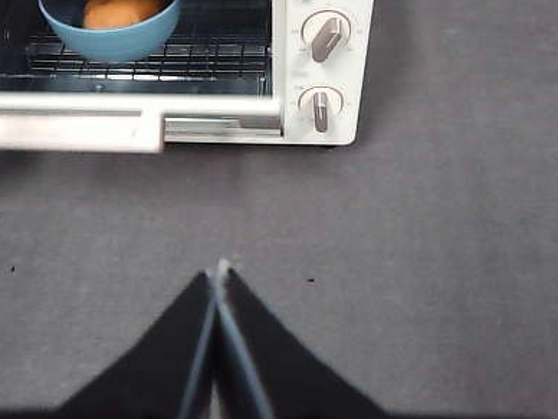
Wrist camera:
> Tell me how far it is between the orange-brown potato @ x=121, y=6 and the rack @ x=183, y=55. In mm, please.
92 mm
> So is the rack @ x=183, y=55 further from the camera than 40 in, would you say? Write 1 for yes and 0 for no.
0
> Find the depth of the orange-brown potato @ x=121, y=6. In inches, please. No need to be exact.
20 in
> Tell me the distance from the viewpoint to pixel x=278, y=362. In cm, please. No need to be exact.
9 cm
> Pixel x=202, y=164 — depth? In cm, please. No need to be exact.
61 cm
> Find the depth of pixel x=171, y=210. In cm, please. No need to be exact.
57 cm
